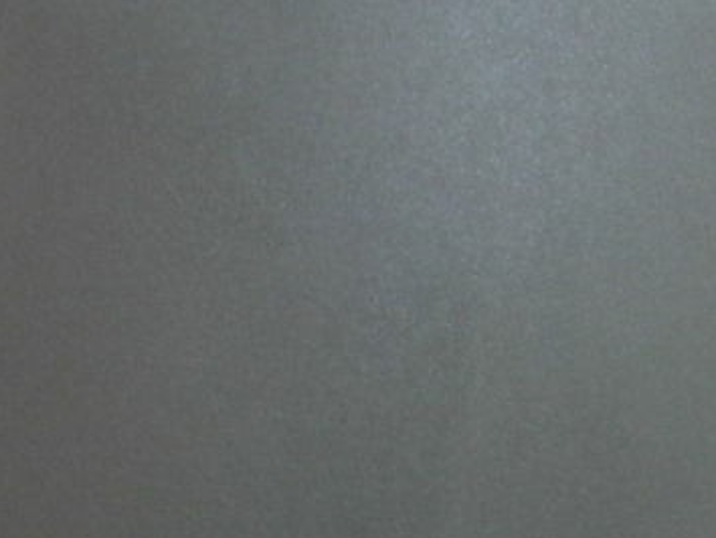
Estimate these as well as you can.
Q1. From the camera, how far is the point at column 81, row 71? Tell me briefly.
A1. Depth: 18.4 centimeters.

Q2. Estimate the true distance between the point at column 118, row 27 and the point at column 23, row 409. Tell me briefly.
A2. About 7.7 centimeters, straight-line.

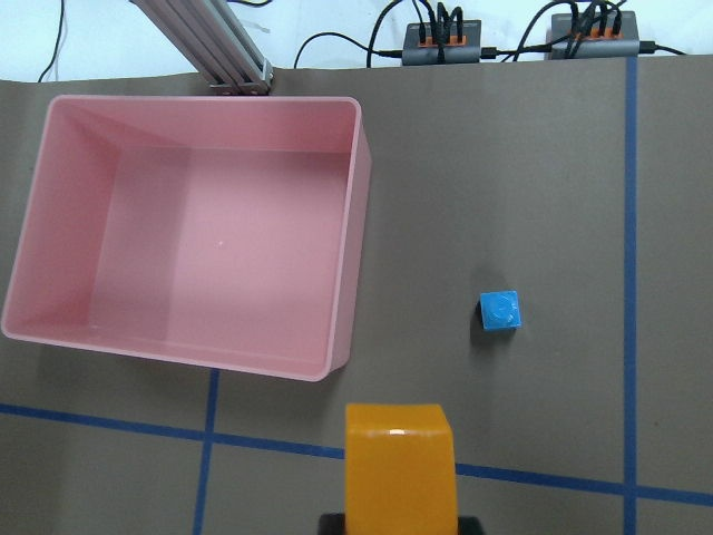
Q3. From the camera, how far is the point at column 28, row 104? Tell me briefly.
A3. Depth: 65.7 centimeters.

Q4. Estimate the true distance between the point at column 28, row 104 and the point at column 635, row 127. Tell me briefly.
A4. About 71.0 centimeters, straight-line.

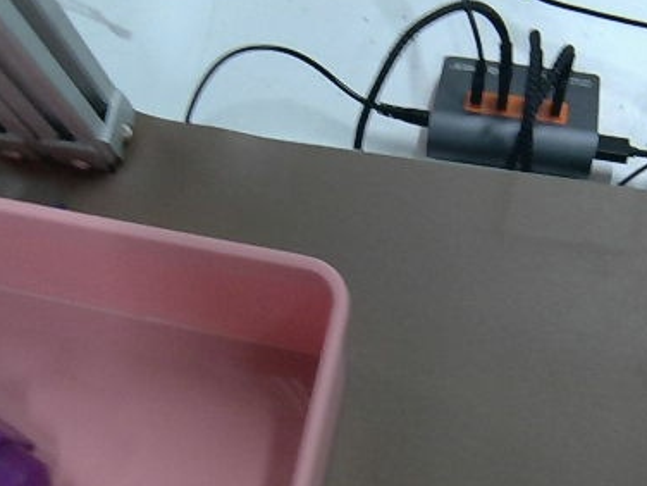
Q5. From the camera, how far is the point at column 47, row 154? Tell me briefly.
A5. Depth: 37.3 centimeters.

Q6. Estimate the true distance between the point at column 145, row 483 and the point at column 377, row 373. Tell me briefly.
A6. About 10.7 centimeters, straight-line.

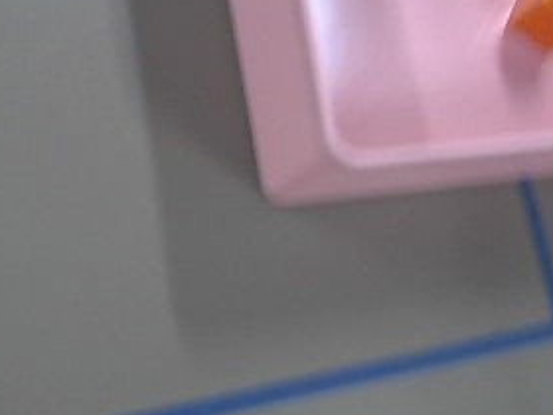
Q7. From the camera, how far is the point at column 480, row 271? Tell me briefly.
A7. Depth: 51.1 centimeters.

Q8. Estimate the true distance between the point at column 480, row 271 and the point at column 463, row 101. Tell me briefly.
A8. About 9.8 centimeters, straight-line.

